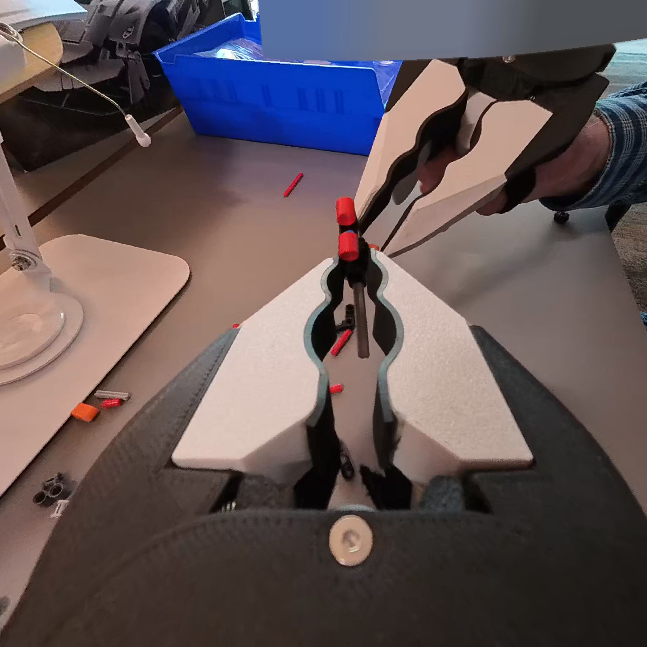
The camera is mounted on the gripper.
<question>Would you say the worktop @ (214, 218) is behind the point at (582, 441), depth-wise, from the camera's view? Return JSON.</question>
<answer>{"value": true}</answer>
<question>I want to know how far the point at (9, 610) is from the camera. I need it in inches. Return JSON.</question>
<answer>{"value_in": 7.9}</answer>
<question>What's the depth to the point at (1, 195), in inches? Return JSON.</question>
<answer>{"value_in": 10.9}</answer>
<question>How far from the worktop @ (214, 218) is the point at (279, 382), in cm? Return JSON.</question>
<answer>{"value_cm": 34.0}</answer>
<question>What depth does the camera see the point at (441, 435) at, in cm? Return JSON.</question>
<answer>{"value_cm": 6.7}</answer>
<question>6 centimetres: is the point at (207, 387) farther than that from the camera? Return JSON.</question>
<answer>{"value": true}</answer>
